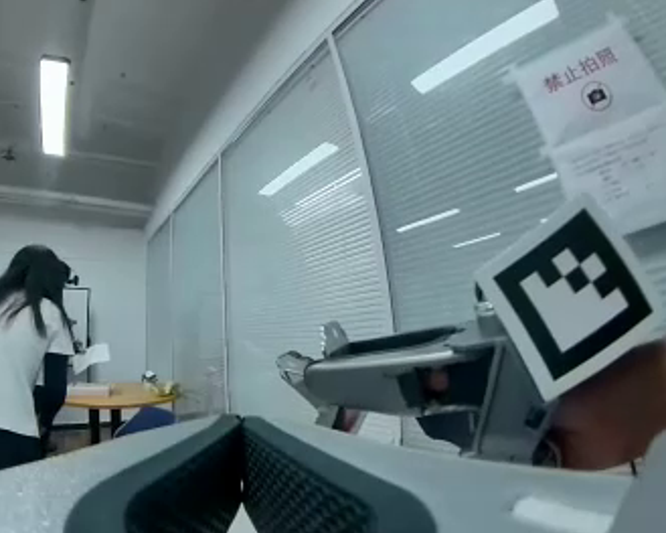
Point [363, 136] is at a depth of 4 ft.
In this photo, of point [136, 258] and point [189, 254], the more distant one is point [136, 258].
The camera is separated from point [160, 292] by 9 ft.
Seen from the camera, point [65, 227] lies at a depth of 9 ft.
The actual distance between point [189, 254] and point [363, 136] is close to 6 ft.
The distance of point [375, 298] from point [65, 227] is about 13 ft.
The z-distance from the camera to point [375, 298] is 3 ft.
